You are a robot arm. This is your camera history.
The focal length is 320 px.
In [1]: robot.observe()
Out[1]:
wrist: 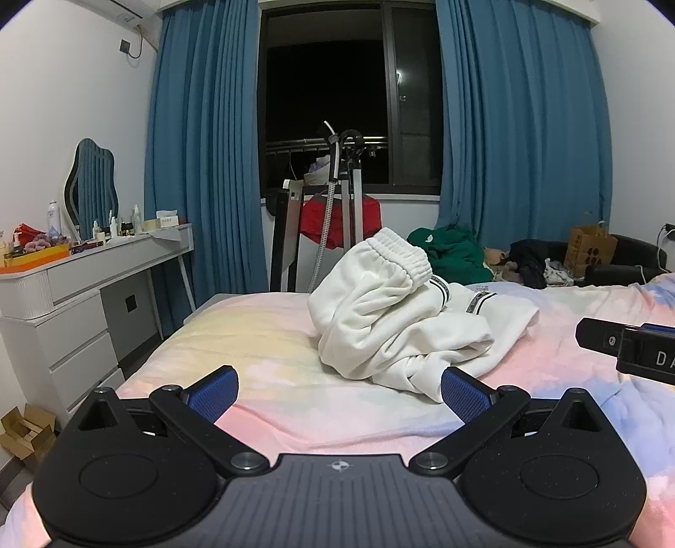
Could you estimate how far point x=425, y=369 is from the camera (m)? 0.36
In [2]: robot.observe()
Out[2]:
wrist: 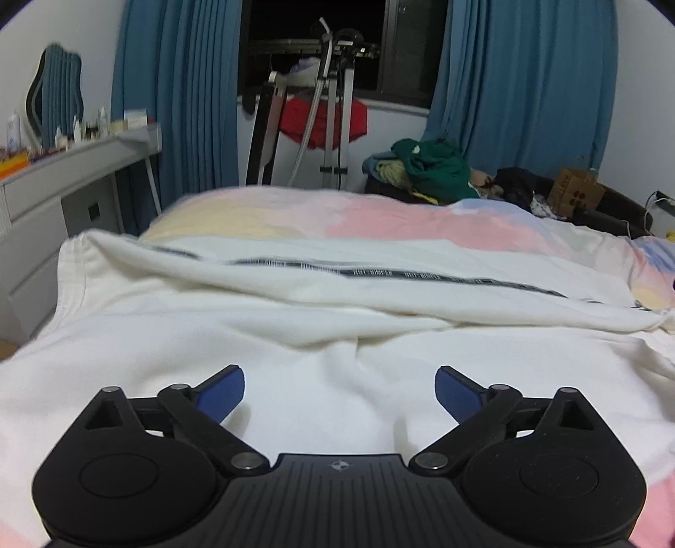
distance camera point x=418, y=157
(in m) 1.33
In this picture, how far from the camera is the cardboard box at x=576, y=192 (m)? 1.47
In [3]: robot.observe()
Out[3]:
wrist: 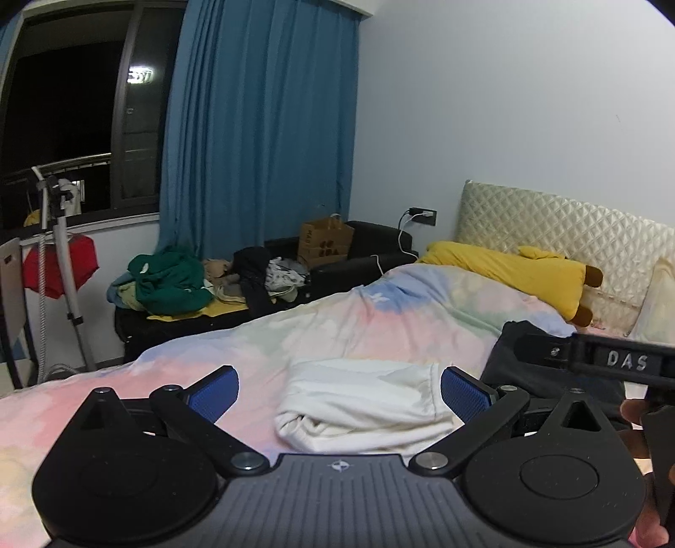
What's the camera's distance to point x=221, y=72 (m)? 1.43
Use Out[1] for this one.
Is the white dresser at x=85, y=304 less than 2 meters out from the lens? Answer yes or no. Yes.
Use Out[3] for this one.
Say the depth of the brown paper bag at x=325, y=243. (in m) 2.03
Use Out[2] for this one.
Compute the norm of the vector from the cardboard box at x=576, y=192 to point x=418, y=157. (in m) 1.10
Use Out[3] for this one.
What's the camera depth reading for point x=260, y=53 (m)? 1.53
